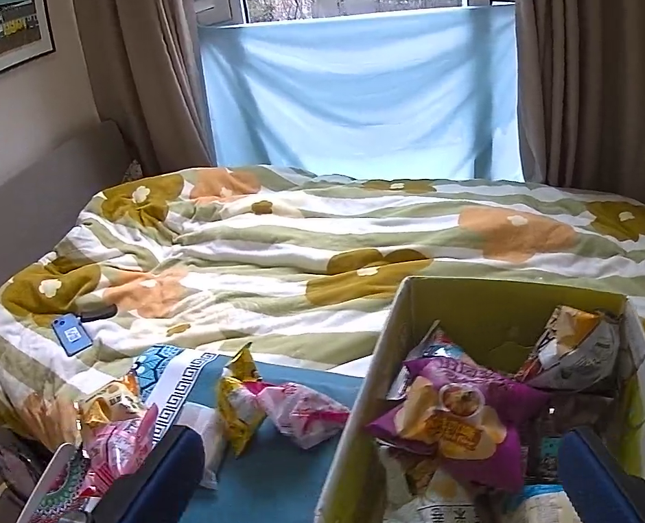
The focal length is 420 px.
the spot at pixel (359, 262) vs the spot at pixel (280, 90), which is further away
The spot at pixel (280, 90).
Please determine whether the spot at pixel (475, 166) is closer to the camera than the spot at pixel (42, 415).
No.
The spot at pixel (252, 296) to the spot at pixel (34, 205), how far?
87.2 centimeters.
